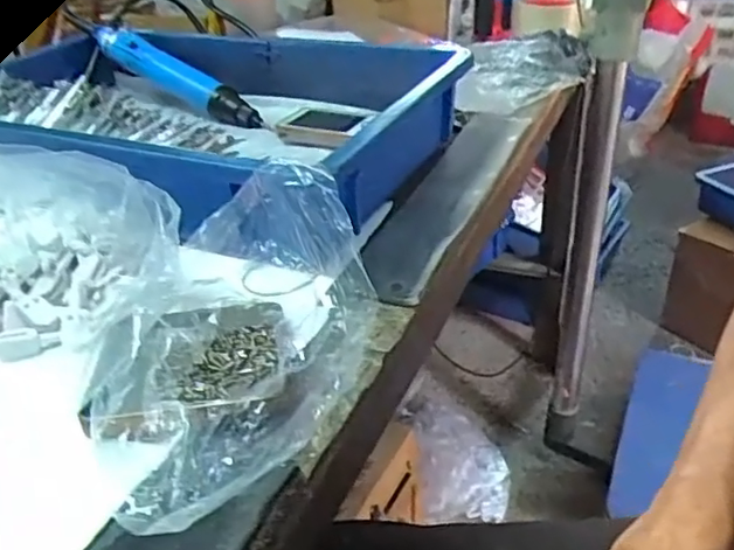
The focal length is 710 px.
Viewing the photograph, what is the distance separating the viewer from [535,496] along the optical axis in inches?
45.20

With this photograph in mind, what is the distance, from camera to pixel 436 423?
4.083 ft

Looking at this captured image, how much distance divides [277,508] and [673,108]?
8.459 ft

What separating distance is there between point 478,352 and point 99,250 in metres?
1.154

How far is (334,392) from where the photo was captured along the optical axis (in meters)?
0.357

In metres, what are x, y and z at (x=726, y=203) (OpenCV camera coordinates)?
(0.739, -0.147, 1.456)

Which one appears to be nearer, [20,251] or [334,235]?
[334,235]

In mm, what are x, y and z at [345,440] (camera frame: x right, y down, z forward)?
(-11, 81, 345)

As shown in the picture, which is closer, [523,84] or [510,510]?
[523,84]

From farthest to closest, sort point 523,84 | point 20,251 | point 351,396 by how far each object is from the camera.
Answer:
point 523,84, point 20,251, point 351,396

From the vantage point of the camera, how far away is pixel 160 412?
322 millimetres

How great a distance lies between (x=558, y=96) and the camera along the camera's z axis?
2.508 feet

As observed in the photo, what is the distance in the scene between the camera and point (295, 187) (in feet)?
1.346

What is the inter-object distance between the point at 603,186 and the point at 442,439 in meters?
0.475

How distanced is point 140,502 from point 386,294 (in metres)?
0.203

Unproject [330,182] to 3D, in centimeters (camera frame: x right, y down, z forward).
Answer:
(-2.1, -5.3, 41.0)

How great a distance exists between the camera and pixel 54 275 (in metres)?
0.443

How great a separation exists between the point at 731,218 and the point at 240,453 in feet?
4.703

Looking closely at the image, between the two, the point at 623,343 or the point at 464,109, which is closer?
the point at 464,109

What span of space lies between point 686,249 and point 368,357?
1236 mm

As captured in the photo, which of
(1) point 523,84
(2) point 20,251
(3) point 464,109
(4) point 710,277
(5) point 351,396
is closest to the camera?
(5) point 351,396

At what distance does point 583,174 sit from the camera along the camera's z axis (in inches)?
36.18

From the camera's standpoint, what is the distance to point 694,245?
1.437 meters
